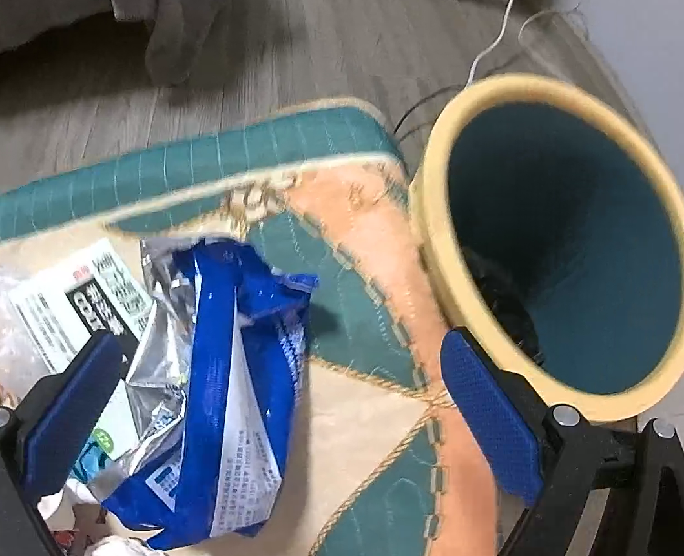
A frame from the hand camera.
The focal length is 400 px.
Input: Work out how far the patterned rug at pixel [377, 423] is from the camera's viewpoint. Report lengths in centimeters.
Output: Roughly 20.2 cm
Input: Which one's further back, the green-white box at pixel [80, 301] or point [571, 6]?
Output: Point [571, 6]
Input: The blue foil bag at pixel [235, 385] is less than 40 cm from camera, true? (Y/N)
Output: Y
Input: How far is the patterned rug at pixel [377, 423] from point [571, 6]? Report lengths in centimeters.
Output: Roughly 90.0 cm
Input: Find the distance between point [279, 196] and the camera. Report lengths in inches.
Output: Roughly 9.5 in
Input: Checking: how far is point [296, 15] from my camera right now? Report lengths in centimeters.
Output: Roughly 65.6 cm
